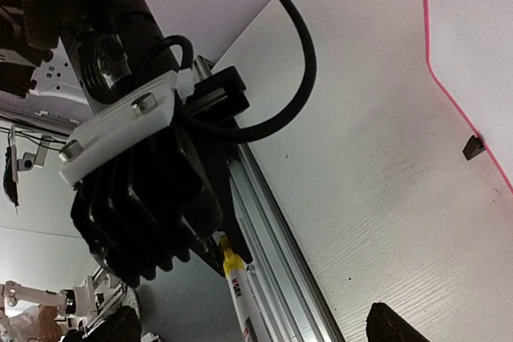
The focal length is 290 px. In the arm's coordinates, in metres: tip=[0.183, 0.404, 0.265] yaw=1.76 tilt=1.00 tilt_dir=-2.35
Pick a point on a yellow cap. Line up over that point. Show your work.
Yellow cap: pixel (232, 259)
Spot straight below the gripper: (413, 272)
Offset right in the image ≈ -0.048 m
Offset up in the image ≈ 0.024 m
Image right, in the arm's axes = (cos(yaw), sin(yaw)) = (cos(1.76), sin(1.76)) = (-0.188, 0.982)
Image up, in the arm's axes = (-sin(yaw), cos(yaw)) = (-0.982, -0.188)
Move = offset right · image right + offset up · image up = -0.048 · (-0.188, 0.982) + 0.024 · (-0.982, -0.188) = (-0.015, -0.052) m
Target = tip + move = (0.183, 0.404) + (-0.015, -0.052) = (0.168, 0.352) m
Length of the move = √((-0.015)² + (-0.052)²) = 0.054 m
Lined up before moving (within 0.02 m)? 0.054 ≥ 0.02, so no
